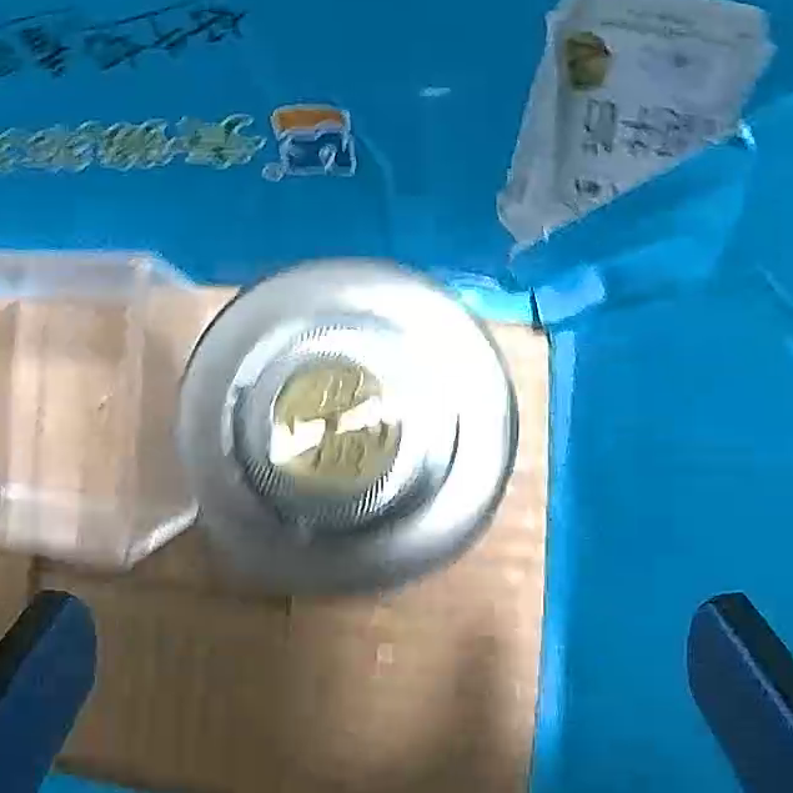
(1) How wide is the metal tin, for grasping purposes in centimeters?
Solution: Approximately 6.6 centimetres.
